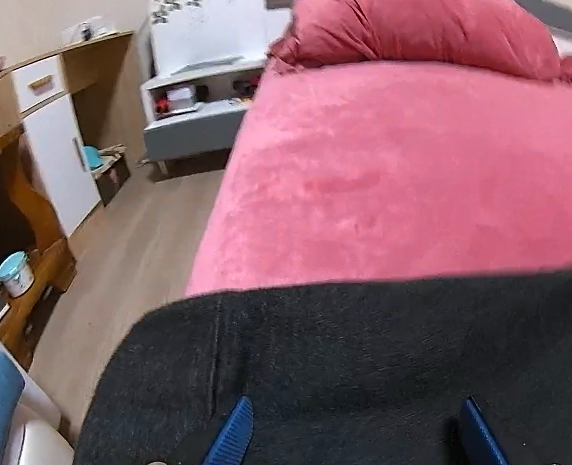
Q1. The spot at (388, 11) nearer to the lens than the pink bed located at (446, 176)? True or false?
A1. False.

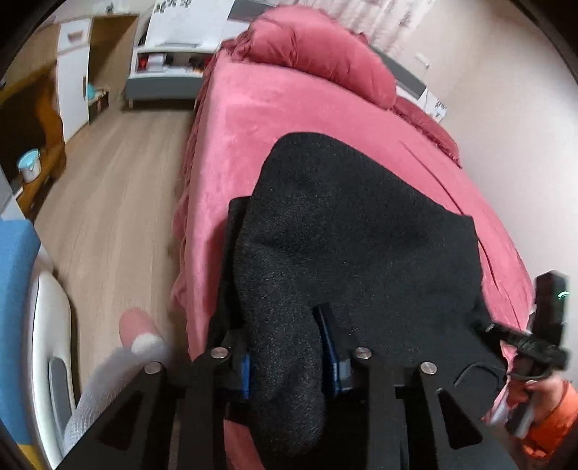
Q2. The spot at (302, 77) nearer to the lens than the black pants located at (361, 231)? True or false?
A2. False.

